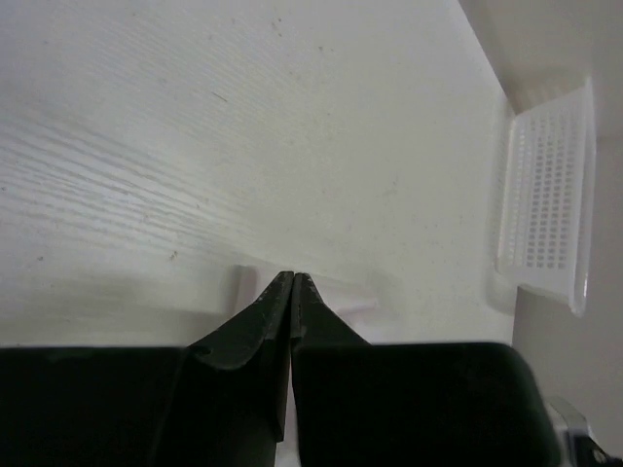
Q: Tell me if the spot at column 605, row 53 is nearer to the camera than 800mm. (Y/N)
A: Y
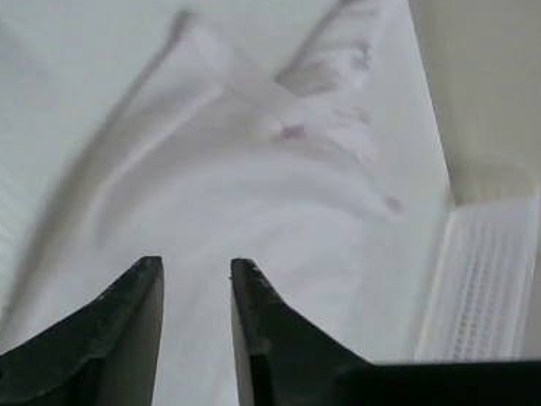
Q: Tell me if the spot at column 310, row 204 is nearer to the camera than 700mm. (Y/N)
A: Y
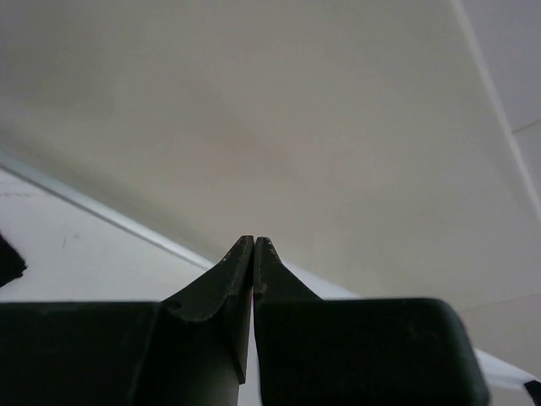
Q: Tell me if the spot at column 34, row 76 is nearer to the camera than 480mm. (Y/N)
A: Y
